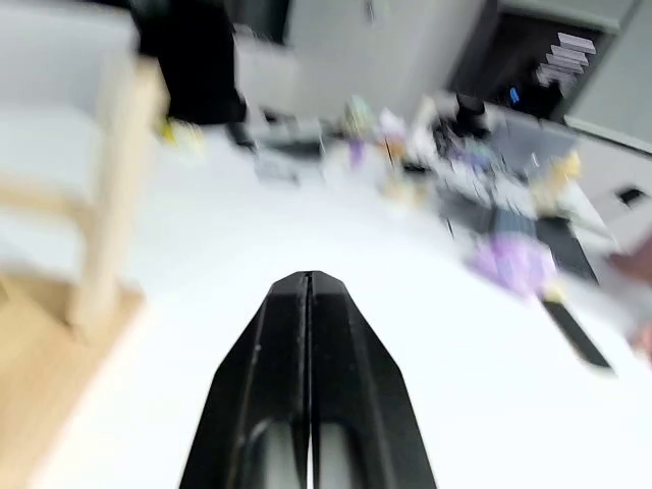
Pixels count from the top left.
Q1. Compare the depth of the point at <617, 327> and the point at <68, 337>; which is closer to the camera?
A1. the point at <68, 337>

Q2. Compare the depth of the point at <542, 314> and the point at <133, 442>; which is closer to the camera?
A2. the point at <133, 442>

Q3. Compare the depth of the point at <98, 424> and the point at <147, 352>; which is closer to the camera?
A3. the point at <98, 424>

